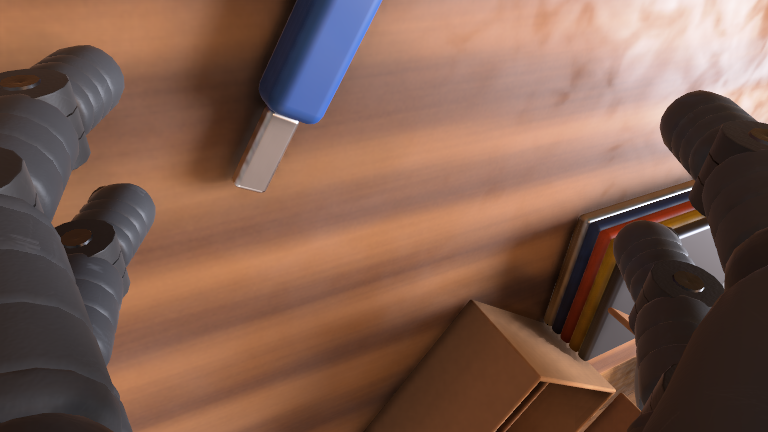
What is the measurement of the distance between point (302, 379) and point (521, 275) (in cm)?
14.0

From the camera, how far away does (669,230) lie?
14.0cm

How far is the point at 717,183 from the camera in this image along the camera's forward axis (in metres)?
0.096

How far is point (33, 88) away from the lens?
9.8 centimetres

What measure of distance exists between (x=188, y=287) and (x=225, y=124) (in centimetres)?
6.9

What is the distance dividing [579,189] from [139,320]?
0.749 feet

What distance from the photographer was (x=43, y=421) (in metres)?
0.045

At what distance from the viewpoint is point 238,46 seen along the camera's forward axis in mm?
163

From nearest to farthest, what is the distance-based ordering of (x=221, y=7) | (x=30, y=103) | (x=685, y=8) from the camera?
(x=30, y=103)
(x=221, y=7)
(x=685, y=8)

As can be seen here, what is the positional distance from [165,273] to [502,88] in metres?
0.154

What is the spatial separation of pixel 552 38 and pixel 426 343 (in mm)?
177

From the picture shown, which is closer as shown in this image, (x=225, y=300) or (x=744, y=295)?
(x=744, y=295)

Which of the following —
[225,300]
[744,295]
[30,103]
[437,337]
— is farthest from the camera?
[437,337]

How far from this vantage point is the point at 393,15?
182mm

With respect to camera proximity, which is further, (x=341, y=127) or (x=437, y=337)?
(x=437, y=337)

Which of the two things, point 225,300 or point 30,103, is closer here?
point 30,103

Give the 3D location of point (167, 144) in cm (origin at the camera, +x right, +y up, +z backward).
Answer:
(-6.9, 2.3, -17.0)

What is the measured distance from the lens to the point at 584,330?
0.327 m

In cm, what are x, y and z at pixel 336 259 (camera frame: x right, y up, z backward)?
(-2.1, -1.9, -23.5)

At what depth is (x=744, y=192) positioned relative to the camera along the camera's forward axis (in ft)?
0.289

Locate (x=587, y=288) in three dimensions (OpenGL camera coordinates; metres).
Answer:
(0.121, -0.043, -0.316)

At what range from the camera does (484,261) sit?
0.290m

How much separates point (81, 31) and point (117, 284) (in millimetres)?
72
